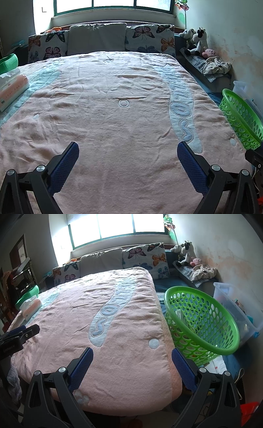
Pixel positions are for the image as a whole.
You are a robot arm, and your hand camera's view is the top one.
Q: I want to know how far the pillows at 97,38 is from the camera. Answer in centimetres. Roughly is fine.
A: The camera is 102 centimetres from the pillows at 97,38.
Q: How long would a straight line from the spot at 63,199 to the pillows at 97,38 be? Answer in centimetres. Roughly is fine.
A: My estimate is 122 centimetres.
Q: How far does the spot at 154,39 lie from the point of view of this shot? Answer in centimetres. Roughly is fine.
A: Looks like 110 centimetres.
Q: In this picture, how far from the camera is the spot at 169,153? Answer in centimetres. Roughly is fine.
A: It's about 20 centimetres away.
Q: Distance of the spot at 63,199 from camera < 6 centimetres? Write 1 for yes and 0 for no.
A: 0
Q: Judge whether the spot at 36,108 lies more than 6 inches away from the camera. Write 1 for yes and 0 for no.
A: 1
